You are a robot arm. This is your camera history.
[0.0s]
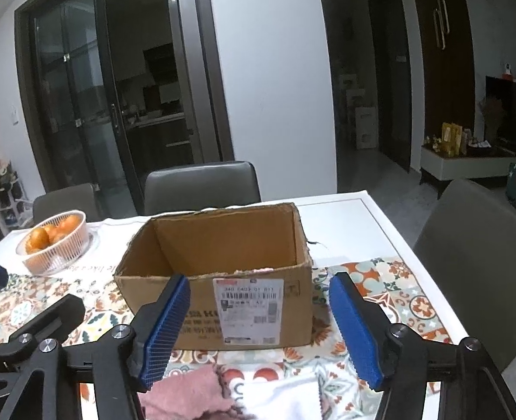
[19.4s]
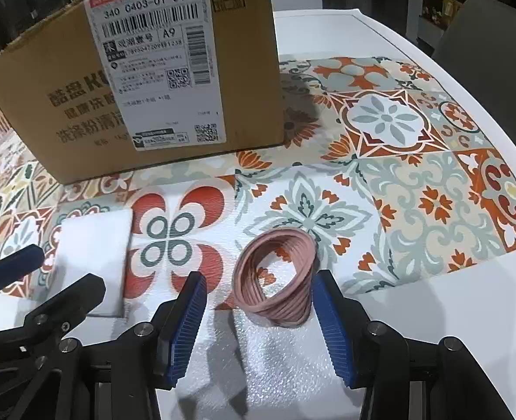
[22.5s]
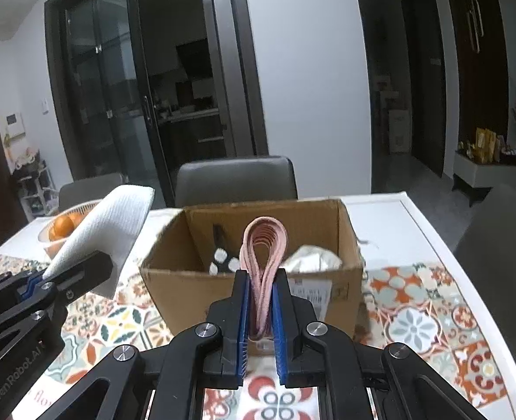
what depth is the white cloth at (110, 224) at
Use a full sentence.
In this image, the depth of the white cloth at (110, 224) is roughly 14.2 centimeters.

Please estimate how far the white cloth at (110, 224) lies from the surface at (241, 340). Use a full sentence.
The white cloth at (110, 224) and the surface at (241, 340) are 10.8 centimeters apart.

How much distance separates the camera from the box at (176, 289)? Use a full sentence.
The depth at the box at (176, 289) is 26.3 centimeters.

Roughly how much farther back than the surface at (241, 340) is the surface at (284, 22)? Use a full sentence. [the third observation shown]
The depth offset of the surface at (284, 22) relative to the surface at (241, 340) is 105.2 centimeters.

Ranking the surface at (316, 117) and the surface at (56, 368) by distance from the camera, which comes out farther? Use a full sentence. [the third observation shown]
Seen from the camera, of the surface at (316, 117) and the surface at (56, 368) the further one is the surface at (316, 117).

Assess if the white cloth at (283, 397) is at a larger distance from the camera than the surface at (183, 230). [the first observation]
No

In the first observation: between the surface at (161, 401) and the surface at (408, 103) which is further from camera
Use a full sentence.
Of the surface at (161, 401) and the surface at (408, 103), the one sitting further away is the surface at (408, 103).

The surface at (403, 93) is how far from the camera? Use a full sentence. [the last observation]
The depth of the surface at (403, 93) is 293.8 centimeters.

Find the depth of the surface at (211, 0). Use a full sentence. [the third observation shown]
Along the camera's viewing axis, the surface at (211, 0) is 129.9 centimeters out.

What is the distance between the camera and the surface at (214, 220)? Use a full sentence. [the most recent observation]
The distance between the lens and the surface at (214, 220) is 38.5 centimeters.

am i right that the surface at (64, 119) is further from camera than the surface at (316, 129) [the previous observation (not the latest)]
No

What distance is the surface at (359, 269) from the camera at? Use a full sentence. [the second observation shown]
Seen from the camera, the surface at (359, 269) lies at a depth of 13.8 centimeters.

